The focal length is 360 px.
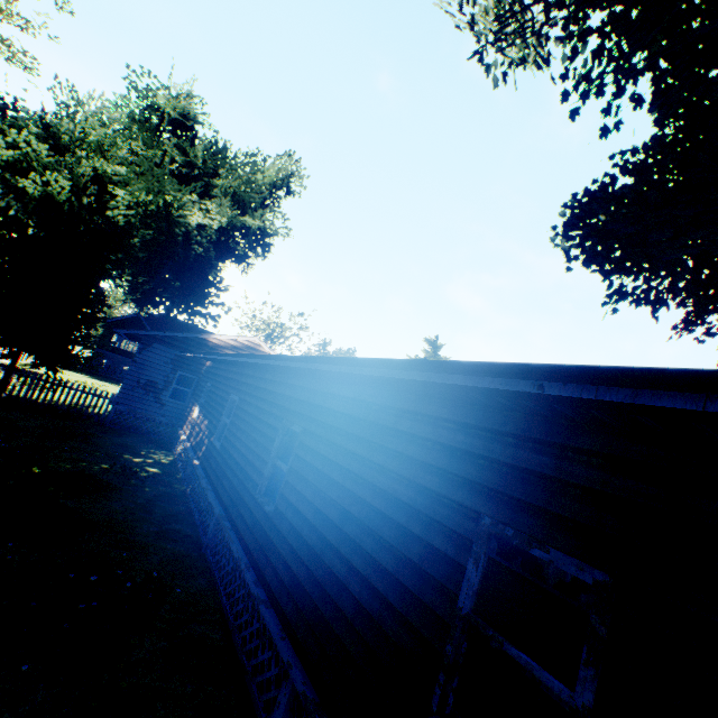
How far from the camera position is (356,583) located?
4.00 metres

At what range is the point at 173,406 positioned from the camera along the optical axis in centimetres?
1870

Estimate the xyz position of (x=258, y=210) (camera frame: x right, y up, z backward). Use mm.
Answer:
(-9868, 14609, -35281)

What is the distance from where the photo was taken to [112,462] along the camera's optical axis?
12.4m

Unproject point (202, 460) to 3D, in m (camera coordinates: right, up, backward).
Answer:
(-5.04, -3.27, -11.57)

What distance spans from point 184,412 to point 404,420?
1771cm

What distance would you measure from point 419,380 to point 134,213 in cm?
3353

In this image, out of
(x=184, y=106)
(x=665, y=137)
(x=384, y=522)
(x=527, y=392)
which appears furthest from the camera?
(x=184, y=106)

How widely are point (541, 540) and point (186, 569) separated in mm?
7537

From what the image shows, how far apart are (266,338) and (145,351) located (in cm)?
5642

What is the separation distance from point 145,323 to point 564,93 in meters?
46.5

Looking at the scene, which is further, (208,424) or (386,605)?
(208,424)

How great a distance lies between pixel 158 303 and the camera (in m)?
37.4

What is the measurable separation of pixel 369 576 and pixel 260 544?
305 centimetres

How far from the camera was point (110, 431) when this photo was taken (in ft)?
54.3

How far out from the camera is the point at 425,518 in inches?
140

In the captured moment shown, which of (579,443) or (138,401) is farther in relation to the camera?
(138,401)

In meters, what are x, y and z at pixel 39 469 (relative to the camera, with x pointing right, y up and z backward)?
(-8.73, -3.02, -9.82)

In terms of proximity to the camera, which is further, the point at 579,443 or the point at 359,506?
the point at 359,506

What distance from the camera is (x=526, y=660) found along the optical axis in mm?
2436

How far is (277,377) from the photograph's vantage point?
8.66 meters

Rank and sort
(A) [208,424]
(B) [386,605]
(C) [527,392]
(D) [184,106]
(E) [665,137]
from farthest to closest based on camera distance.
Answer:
(D) [184,106], (E) [665,137], (A) [208,424], (B) [386,605], (C) [527,392]

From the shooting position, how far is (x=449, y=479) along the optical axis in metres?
3.51
